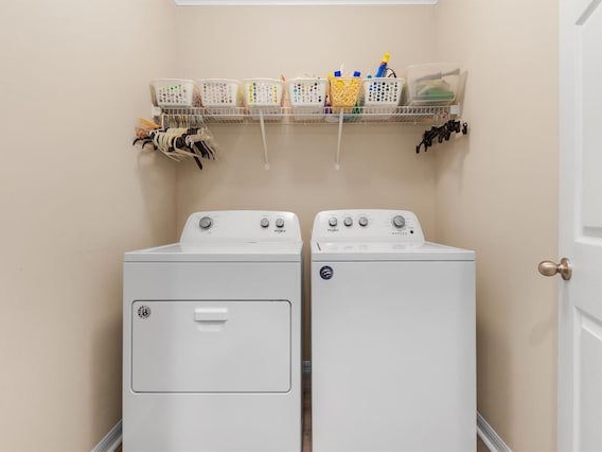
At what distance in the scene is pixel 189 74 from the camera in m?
2.20

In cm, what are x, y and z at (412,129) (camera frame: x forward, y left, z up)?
(215, -71, 61)

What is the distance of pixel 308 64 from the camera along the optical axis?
7.05ft

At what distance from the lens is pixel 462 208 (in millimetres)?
1766

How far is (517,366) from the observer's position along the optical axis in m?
1.28

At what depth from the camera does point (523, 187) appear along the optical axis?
4.07ft

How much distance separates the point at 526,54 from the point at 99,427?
2199 mm

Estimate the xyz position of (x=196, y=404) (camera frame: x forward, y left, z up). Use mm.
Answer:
(1306, 392, -673)

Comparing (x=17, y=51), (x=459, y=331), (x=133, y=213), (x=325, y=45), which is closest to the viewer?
(x=17, y=51)

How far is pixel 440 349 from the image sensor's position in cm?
129

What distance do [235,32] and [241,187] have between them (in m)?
0.97

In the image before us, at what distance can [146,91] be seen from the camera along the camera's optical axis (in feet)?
6.04

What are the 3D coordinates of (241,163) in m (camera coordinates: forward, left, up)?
(2.19, 0.38, 0.39)

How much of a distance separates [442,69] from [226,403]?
1838mm

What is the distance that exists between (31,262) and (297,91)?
4.41 feet

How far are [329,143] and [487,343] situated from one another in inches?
55.1

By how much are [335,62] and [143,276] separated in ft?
5.54

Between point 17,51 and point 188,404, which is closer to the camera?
point 17,51

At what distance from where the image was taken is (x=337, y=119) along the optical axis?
6.60 feet

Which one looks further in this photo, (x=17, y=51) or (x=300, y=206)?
(x=300, y=206)

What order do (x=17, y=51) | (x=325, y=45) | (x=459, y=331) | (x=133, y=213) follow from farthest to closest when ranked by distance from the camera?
1. (x=325, y=45)
2. (x=133, y=213)
3. (x=459, y=331)
4. (x=17, y=51)

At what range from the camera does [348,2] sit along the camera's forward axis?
214 cm

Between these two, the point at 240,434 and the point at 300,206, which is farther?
the point at 300,206
